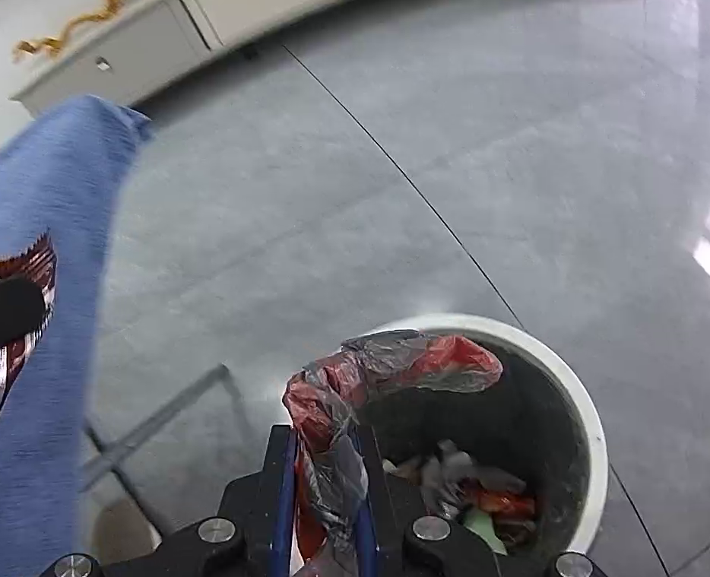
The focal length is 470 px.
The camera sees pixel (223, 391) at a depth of 71 cm.
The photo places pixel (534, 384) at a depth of 34 cm.
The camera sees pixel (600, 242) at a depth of 68 cm.
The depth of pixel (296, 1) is 133 cm.
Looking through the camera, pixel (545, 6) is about 125 cm away.
